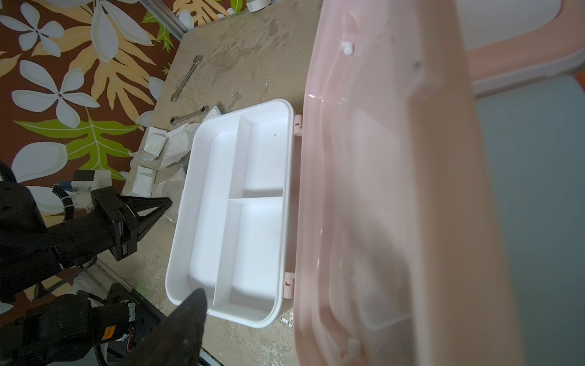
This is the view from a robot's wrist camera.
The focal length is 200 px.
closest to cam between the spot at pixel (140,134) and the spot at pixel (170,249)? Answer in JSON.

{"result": "spot at pixel (170,249)"}

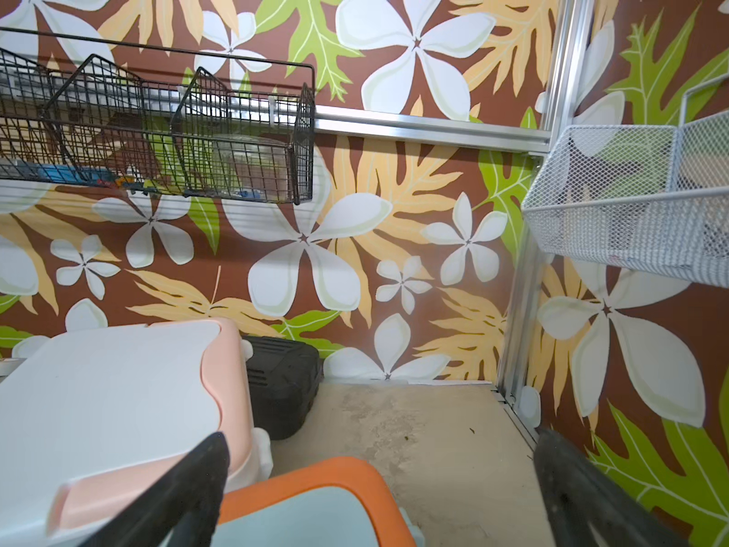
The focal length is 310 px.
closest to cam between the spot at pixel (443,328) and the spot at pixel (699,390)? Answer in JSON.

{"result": "spot at pixel (699,390)"}

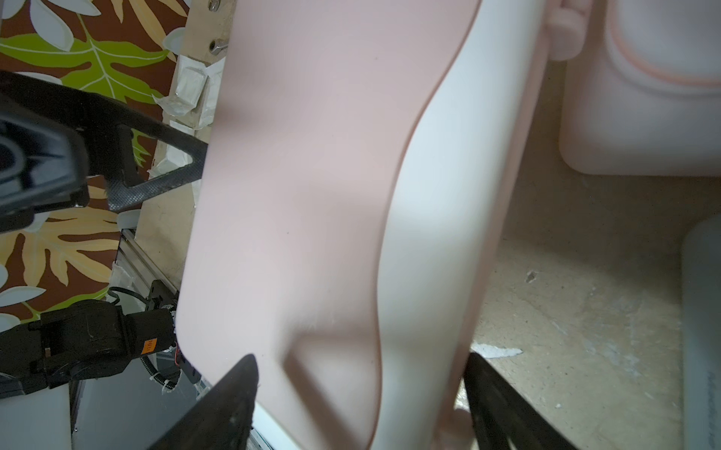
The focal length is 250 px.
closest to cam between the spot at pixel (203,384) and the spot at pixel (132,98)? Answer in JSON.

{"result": "spot at pixel (203,384)"}

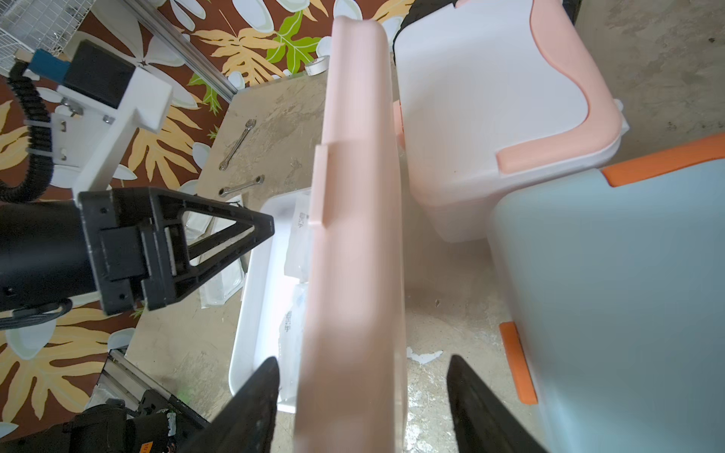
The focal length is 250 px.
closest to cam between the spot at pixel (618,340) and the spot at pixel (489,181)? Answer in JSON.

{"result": "spot at pixel (618,340)"}

